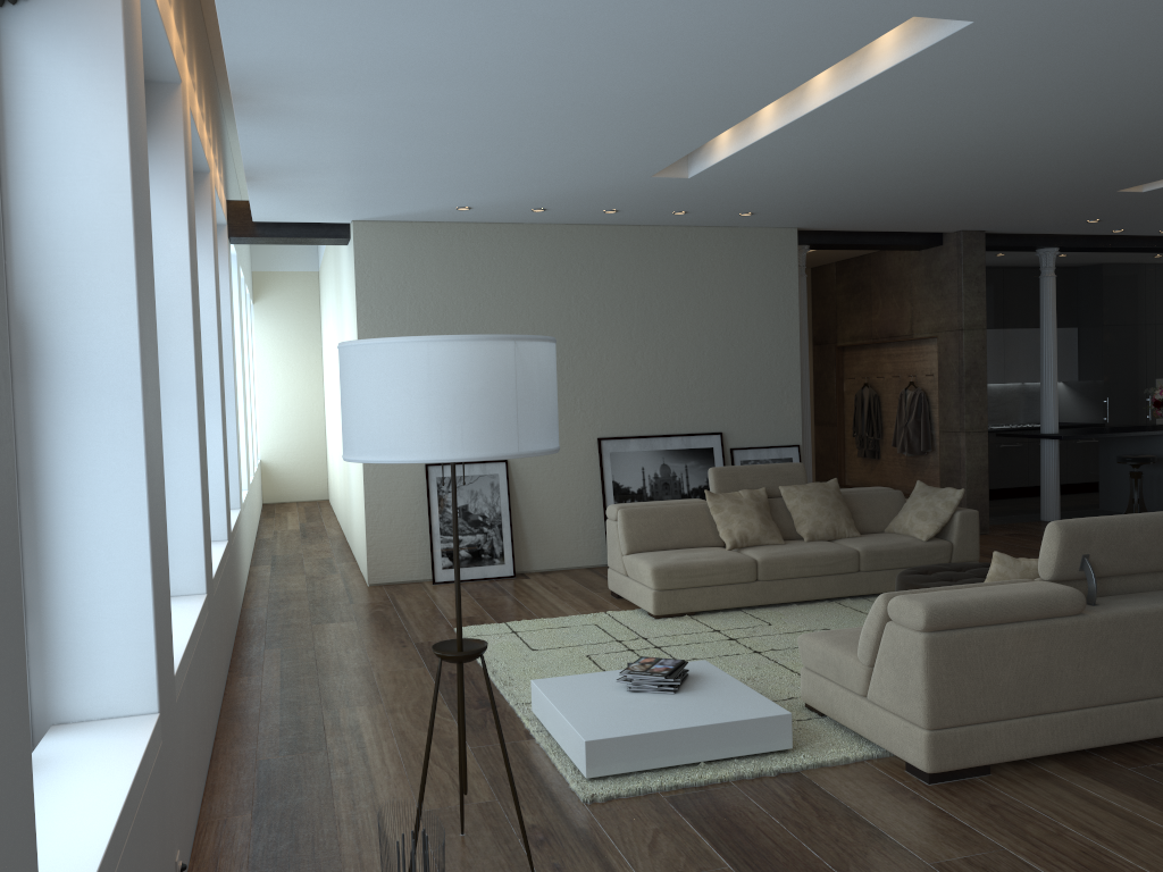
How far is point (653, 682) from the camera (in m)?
4.670
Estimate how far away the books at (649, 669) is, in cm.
468.0
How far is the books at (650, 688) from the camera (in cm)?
468.3
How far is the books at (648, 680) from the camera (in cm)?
468.2
